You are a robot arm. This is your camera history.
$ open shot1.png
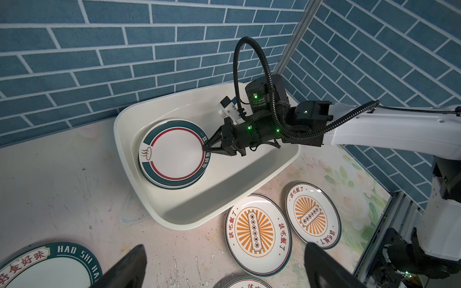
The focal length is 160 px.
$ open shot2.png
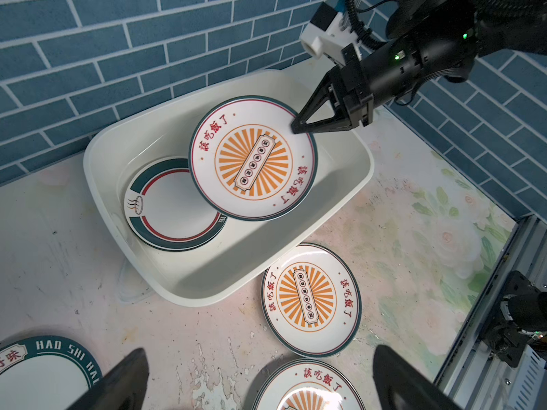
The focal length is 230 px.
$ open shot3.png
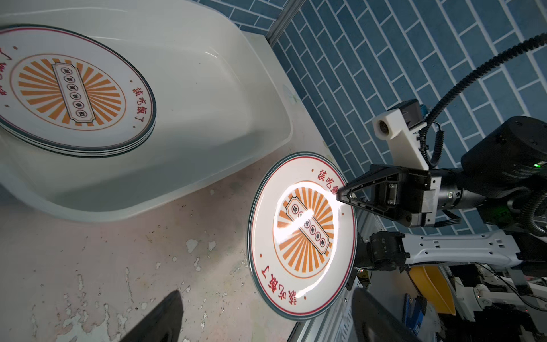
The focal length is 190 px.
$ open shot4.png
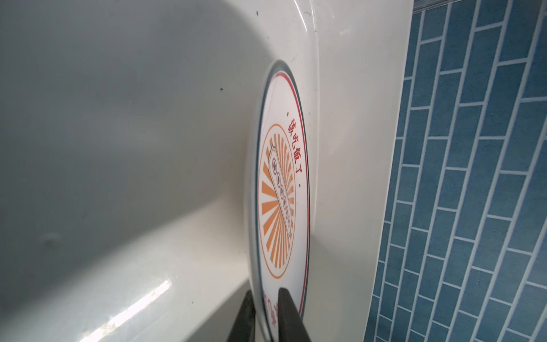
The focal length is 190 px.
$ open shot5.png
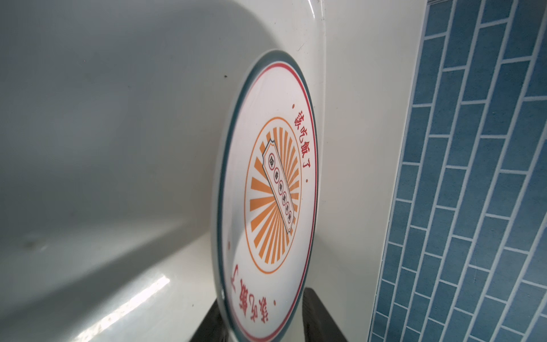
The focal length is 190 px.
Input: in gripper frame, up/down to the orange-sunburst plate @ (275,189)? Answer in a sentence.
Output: That's 2.5 centimeters up, gripper frame.
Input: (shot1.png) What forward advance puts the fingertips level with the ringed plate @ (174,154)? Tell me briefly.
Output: 33.4 centimeters or so.
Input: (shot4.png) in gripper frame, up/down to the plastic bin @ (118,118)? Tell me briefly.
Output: Around 7.6 centimeters up, I think.
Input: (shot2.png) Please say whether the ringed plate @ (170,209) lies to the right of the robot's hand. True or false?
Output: false
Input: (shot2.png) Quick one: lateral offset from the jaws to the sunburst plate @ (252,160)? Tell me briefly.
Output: About 0.6 centimeters left.
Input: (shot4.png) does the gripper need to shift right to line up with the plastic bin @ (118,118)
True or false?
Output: false
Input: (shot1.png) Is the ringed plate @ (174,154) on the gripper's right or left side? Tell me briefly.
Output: Left for the ringed plate @ (174,154).
